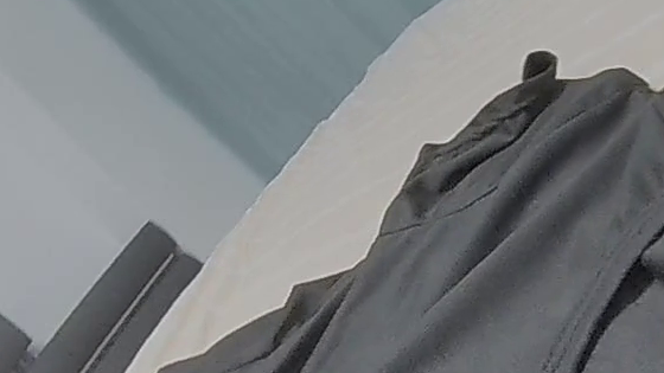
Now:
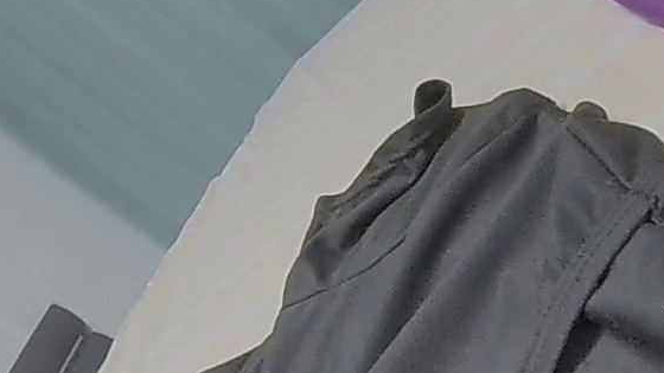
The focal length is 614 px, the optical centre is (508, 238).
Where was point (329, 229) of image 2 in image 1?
[429, 173]
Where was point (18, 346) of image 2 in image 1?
[111, 256]
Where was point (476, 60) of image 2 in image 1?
[584, 38]
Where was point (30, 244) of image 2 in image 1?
[136, 162]
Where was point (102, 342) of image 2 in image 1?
[191, 263]
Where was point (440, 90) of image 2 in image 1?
[547, 61]
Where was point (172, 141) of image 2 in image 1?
[284, 83]
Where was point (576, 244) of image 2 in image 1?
[643, 203]
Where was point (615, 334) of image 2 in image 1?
out of view
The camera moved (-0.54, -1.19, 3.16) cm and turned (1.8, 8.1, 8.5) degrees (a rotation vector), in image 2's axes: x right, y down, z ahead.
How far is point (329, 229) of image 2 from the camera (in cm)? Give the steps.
Same point in image 1: (429, 173)
Lens distortion: small
Without the rotation = (429, 173) rotated by (-1.8, -8.1, -8.5) degrees = (331, 210)
Disparity in y = 210 - 229 = -19 px
Pixels from centre = 210 - 238 = -28 px
Depth = (focal length · move down - pixels from centre · move ahead) / disparity = (614 · (-1.19) - (-28) · 3.16) / (-19) = (-730.66 - (-88.48)) / (-19) = -642.18 / (-19) = 33.8 cm
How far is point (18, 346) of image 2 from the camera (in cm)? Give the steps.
Same point in image 1: (111, 256)
Lens distortion: too large to triangulate
Estimated depth ≈ 181.6 cm
